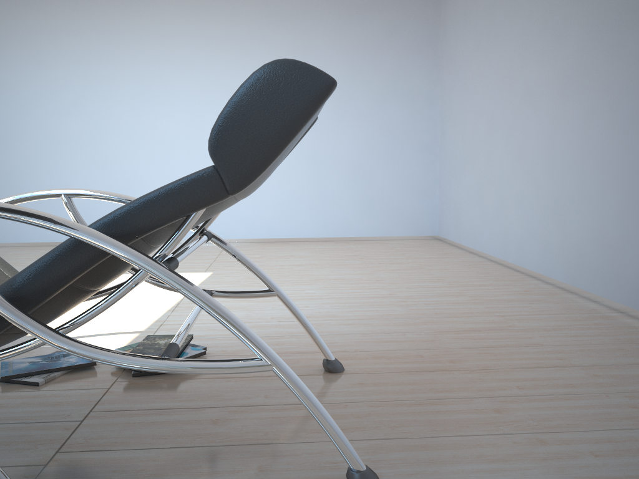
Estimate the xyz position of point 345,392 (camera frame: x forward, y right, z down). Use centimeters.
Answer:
(181, 8, 50)

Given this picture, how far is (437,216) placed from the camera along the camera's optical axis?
614 centimetres

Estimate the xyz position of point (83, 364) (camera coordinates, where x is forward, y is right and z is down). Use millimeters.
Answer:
(2028, -866, 458)

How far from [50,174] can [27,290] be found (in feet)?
17.0

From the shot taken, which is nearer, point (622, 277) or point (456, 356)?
point (456, 356)

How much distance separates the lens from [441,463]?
1.36 metres

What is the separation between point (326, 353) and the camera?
200 cm

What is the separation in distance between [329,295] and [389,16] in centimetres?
380

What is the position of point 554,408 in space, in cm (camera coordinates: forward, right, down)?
(166, 71, 51)

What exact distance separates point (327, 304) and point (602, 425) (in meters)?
1.68

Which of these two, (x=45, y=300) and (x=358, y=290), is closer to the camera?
(x=45, y=300)

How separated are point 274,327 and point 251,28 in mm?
4160

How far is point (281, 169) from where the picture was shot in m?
5.97

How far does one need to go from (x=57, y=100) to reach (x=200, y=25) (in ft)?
5.49

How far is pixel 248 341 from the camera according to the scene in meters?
1.19

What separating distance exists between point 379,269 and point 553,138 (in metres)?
1.51

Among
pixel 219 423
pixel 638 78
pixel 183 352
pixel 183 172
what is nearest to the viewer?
pixel 219 423

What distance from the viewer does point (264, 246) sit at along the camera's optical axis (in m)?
5.66

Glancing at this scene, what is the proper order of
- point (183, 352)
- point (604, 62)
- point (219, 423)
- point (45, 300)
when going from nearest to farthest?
point (45, 300), point (219, 423), point (183, 352), point (604, 62)

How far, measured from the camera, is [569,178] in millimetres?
3314

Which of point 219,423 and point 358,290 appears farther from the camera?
point 358,290

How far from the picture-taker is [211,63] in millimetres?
5800

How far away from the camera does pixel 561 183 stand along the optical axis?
3.40 metres
